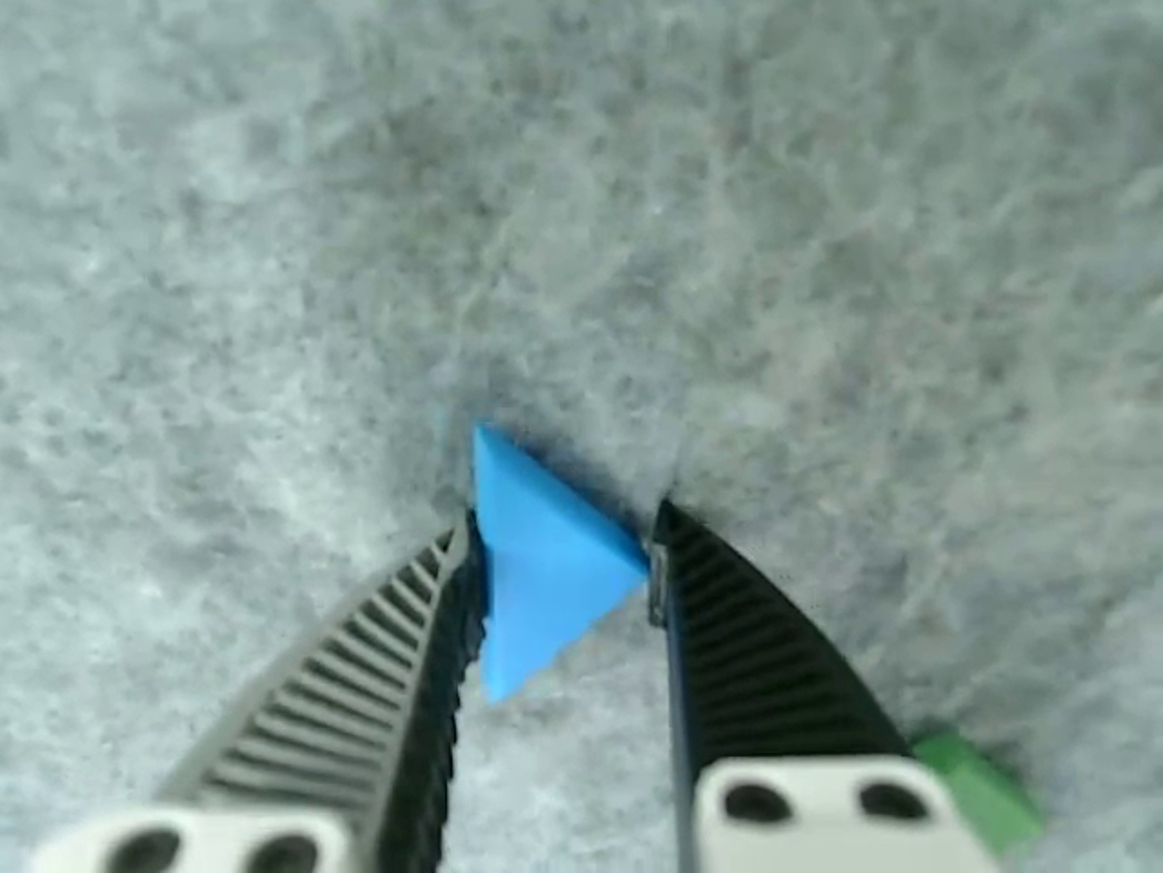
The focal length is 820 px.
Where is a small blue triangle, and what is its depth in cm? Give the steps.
Pixel: (544, 555)
Endpoints: (487, 562), (647, 555)
Apparent size = √((647 - 487)² + (562 - 555)²) = 160 px
Actual size ≈ 2.2 cm
Distance from the camera = focal length · actual size / apparent size = 820 · 2.2 / 160 = 11.3 cm
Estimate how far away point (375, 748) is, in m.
0.08
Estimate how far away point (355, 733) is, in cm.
8.4
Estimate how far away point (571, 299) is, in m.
0.10
